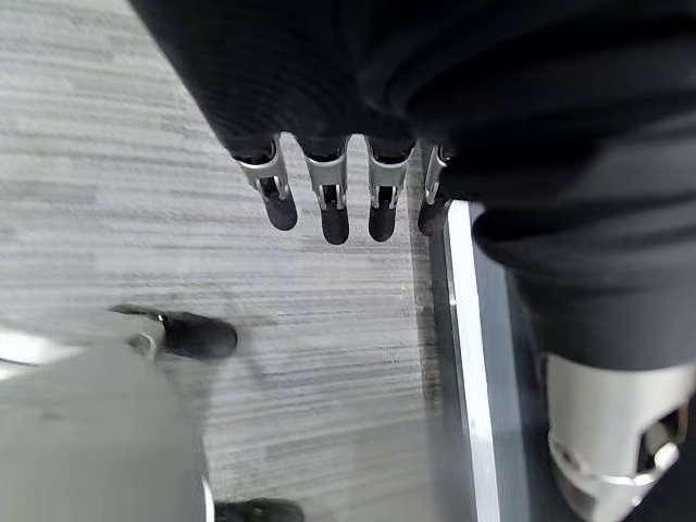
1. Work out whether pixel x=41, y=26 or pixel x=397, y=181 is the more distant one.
Pixel x=41, y=26.
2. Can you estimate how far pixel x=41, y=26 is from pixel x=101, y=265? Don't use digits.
Thirty-six centimetres.
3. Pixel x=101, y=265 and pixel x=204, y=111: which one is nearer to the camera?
Pixel x=204, y=111.
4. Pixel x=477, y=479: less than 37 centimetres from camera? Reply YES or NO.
NO.
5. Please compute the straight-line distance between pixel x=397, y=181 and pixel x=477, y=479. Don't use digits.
Fifty-five centimetres.
